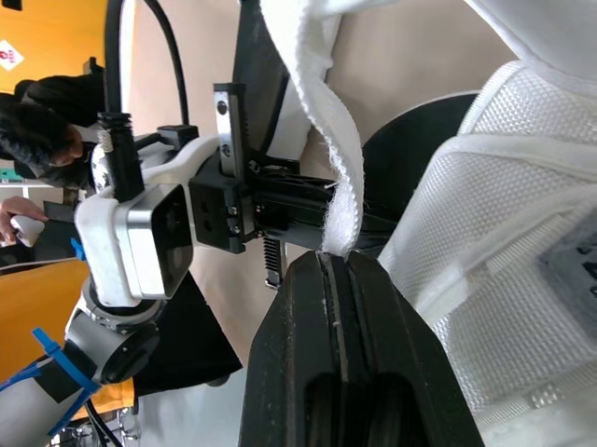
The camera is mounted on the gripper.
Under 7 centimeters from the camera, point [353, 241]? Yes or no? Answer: No
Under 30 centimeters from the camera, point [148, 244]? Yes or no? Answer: Yes
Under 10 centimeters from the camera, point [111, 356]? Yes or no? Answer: No
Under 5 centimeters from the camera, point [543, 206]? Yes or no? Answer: No
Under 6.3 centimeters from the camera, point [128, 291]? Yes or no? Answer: No
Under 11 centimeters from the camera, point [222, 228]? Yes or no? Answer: No
